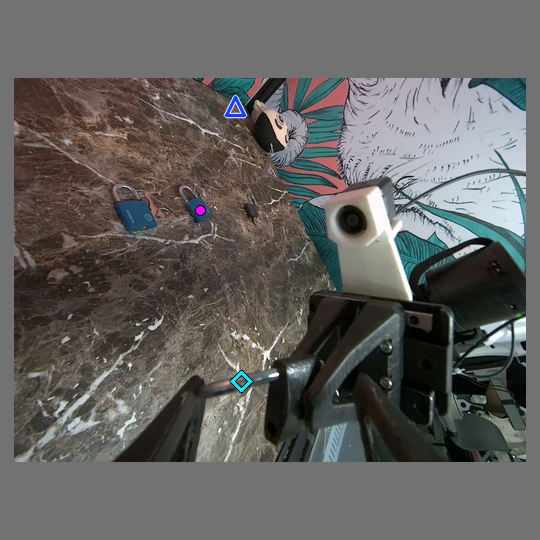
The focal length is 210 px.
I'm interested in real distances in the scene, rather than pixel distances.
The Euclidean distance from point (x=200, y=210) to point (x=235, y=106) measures 47 cm.
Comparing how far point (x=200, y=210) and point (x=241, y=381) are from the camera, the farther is point (x=200, y=210).
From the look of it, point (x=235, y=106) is 65 cm from the camera.
